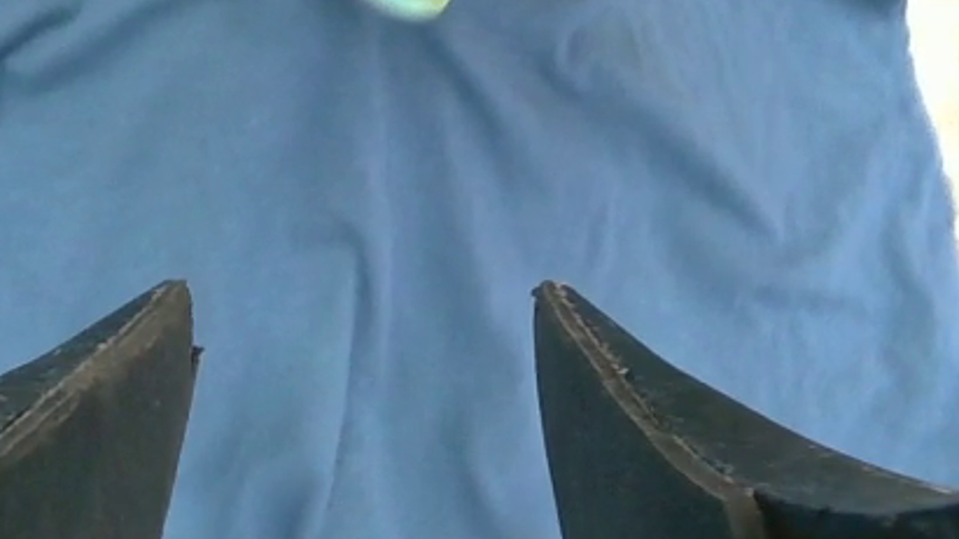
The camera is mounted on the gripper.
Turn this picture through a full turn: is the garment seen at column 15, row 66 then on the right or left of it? Left
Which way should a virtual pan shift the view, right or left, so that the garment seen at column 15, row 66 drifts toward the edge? Right
